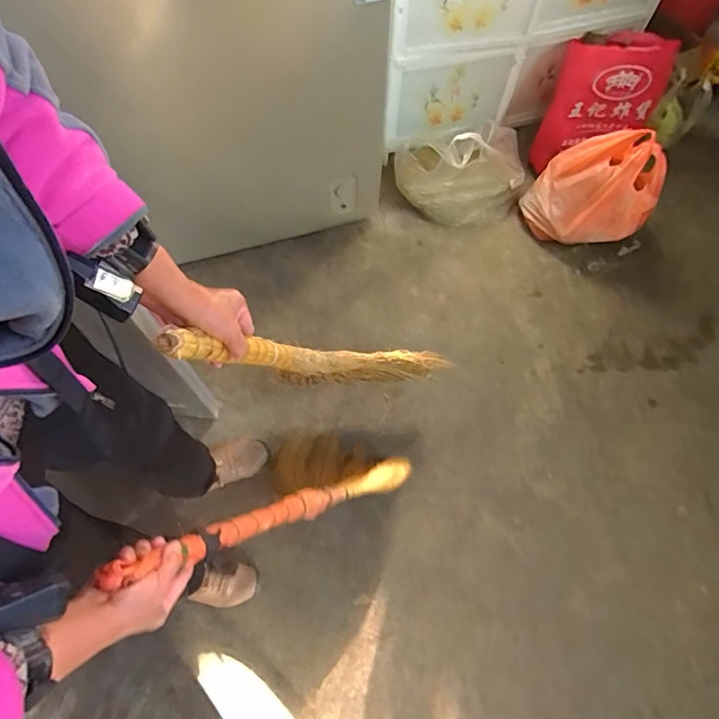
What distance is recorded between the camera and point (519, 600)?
3.611 feet

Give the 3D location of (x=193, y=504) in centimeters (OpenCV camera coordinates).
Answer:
(-38.0, 33.0, 111.3)

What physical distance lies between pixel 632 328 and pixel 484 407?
460 millimetres

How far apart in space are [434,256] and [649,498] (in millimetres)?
807

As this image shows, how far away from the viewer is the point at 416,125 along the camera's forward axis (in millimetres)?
1401

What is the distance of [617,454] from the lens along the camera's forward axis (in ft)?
3.967

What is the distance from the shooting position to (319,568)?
112.2 centimetres

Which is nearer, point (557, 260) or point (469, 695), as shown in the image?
point (469, 695)

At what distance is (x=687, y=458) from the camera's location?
118.7 cm

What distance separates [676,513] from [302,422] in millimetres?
893

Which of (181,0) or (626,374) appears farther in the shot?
(626,374)

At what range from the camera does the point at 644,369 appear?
128.9cm

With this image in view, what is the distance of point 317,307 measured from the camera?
1.370 meters

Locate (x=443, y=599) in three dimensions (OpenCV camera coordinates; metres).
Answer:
(0.186, 0.531, 1.099)

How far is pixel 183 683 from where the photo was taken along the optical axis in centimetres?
102.5

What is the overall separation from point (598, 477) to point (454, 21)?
3.694 ft

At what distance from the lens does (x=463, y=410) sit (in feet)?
4.174

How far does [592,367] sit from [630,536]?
419 mm

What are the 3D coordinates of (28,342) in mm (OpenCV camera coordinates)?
(-207, -11, 301)

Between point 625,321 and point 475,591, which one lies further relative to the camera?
point 625,321

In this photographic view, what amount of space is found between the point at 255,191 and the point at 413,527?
0.927 meters

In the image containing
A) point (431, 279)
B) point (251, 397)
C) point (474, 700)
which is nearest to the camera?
point (474, 700)

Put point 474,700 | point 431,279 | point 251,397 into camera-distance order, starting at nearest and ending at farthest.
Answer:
point 474,700
point 251,397
point 431,279
